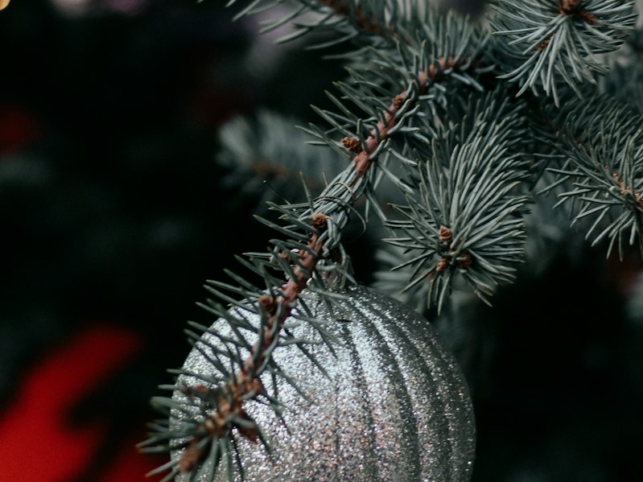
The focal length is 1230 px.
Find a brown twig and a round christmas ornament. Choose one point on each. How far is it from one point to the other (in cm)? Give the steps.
Brown twig: at (301, 273), depth ≈ 30.9 cm
Round christmas ornament: at (343, 448), depth ≈ 31.4 cm
Gap across the image ≈ 4.7 cm
Depth gap = 31.4 − 30.9 = 0.5 cm
Straight-line distance = √(gap across the image² + depth gap²) = √(4.7² + 0.5²) = 4.7 cm
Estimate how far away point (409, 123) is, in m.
0.359
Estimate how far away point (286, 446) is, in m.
0.311
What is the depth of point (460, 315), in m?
0.455
